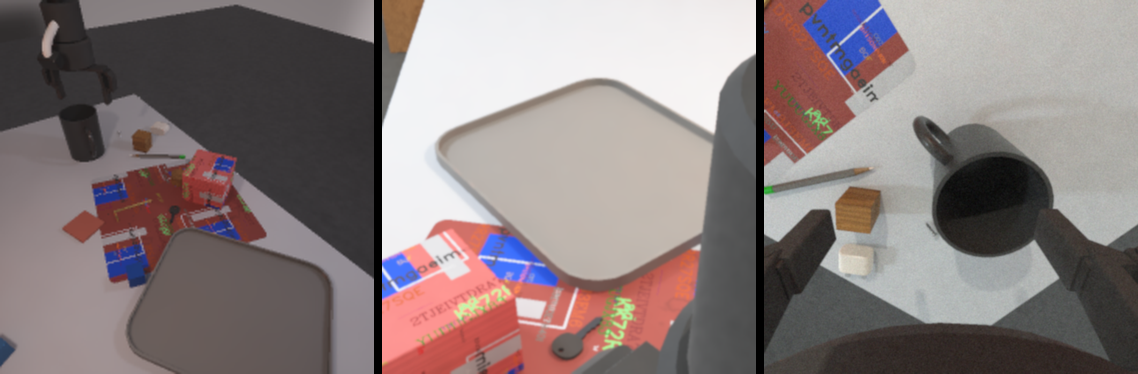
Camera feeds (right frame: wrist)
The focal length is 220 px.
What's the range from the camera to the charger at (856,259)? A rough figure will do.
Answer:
Close to 28 cm.
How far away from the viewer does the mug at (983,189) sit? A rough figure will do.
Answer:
It's roughly 27 cm from the lens.
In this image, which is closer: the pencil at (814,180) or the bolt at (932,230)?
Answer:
That would be the pencil.
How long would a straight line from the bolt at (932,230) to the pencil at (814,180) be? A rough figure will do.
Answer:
About 15 cm, straight-line.
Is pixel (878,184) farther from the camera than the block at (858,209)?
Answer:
Yes
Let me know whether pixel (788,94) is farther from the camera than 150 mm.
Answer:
Yes
